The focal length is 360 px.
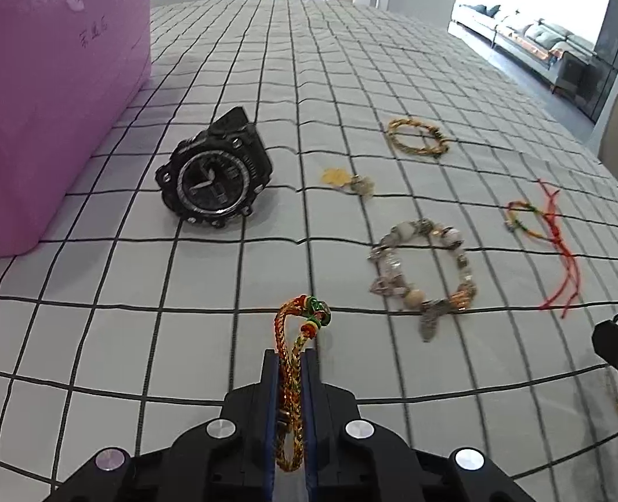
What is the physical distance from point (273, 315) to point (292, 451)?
0.071 m

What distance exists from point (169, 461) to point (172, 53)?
0.520 m

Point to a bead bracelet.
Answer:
(423,266)

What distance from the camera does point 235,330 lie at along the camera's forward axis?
0.157 m

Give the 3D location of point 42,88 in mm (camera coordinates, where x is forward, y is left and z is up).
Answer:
(145, 149, 96)

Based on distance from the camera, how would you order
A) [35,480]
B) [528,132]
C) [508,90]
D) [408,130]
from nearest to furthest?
[35,480] < [408,130] < [528,132] < [508,90]

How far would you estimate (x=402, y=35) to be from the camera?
24.46 inches

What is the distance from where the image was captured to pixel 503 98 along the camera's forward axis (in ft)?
1.450

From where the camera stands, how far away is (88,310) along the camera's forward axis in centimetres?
15.4

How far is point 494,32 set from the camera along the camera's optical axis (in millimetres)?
4139

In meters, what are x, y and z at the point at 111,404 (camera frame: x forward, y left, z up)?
(0.125, 0.084, -0.065)

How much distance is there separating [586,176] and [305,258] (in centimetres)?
37.3

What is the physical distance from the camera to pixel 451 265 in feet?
0.656

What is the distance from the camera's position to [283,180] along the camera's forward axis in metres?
0.234

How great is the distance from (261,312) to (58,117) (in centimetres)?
17.7

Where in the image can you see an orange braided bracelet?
(298, 324)

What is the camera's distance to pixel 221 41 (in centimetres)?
47.0

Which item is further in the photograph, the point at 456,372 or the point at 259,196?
the point at 259,196

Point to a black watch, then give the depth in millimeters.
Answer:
(211, 179), 181 millimeters

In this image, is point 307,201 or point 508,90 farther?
point 508,90
